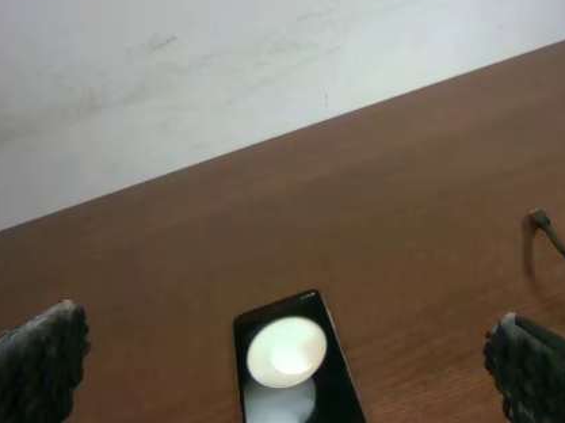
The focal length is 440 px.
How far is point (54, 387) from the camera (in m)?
0.084
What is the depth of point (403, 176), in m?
0.452
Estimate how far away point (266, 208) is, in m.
0.476
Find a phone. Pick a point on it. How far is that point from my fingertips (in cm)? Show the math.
Where the fingertips would meet: at (293, 335), depth ≈ 9.5 cm
Phone: at (319, 401), depth ≈ 26.6 cm
Ahead = object depth - fingertip depth = 26.6 - 9.5 = 17.1 cm
Right of the fingertips ≈ 1.4 cm
Down from the fingertips ≈ 10.1 cm
Total distance = √(ahead² + right² + down²) = √(17.1² + 1.4² + 10.1²) = 19.9 cm
